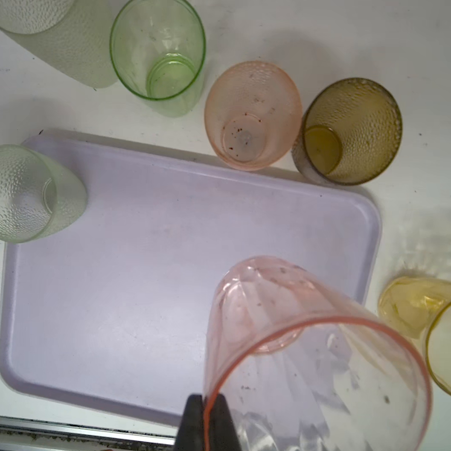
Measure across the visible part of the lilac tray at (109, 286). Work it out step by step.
Real size ≈ 27.3 cm
Opposite edges: (159, 421), (206, 164)
Size in pixels = sqrt((206 - 159)^2 + (421 - 164)^2) = 261 px
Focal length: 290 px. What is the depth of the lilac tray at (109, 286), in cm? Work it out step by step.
Distance from the camera = focal length * real size / size in pixels = 290 * 27.3 / 261 = 30.3 cm
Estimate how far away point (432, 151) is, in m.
0.29
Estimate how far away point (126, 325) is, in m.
0.32
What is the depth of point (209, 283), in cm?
31.1
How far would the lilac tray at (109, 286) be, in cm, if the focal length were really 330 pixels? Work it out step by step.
Distance from the camera = focal length * real size / size in pixels = 330 * 27.3 / 261 = 34.5 cm
